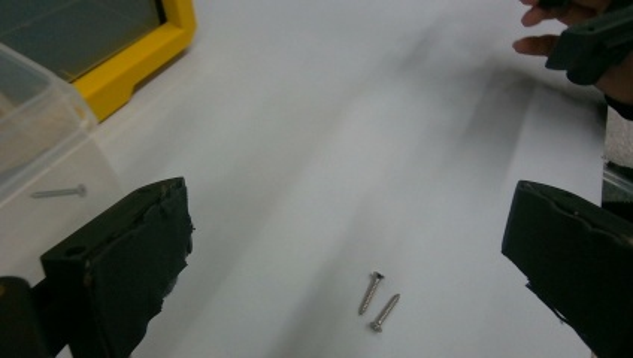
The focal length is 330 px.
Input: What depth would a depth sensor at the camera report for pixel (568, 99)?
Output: 11.6 inches.
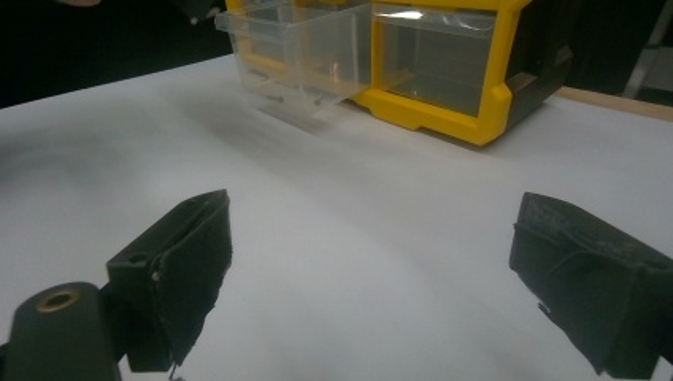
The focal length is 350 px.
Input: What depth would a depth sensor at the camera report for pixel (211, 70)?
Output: 21.3 inches.
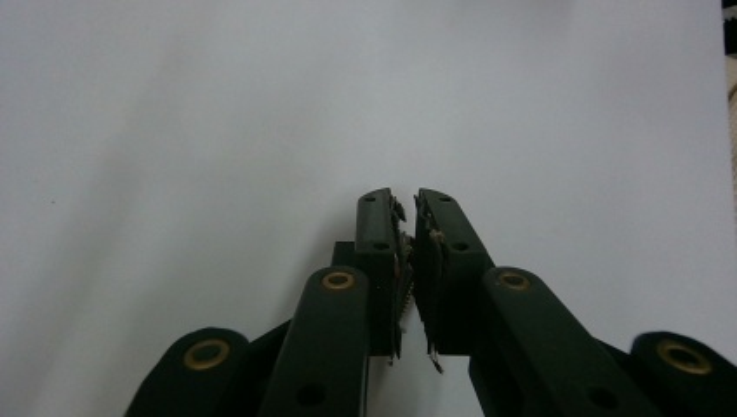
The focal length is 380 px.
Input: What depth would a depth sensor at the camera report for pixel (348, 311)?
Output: 2.5 inches.
